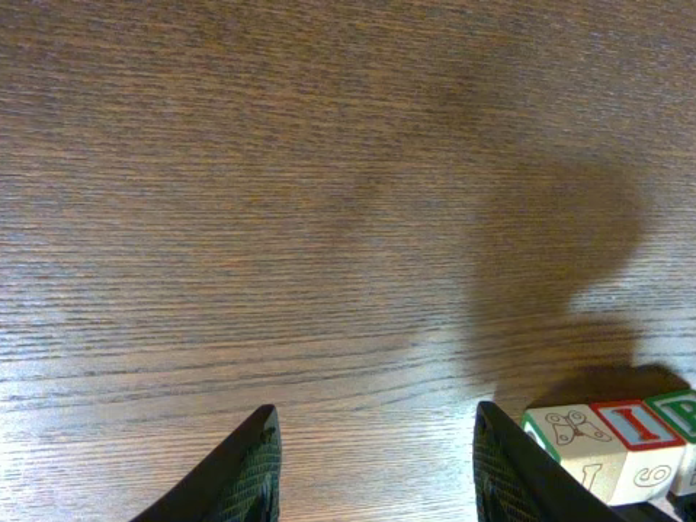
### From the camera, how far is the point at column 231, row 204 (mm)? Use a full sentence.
The camera is separated from the point at column 231, row 204 by 150 mm.

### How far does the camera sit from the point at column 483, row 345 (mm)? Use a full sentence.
The camera sees the point at column 483, row 345 at a depth of 186 mm.

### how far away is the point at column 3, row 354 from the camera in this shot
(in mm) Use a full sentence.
Relative to the camera, the point at column 3, row 354 sits at a depth of 158 mm.

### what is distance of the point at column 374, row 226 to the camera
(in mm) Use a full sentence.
Along the camera's viewing axis, the point at column 374, row 226 is 160 mm out.

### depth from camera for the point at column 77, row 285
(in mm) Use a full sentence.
Along the camera's viewing axis, the point at column 77, row 285 is 153 mm out.

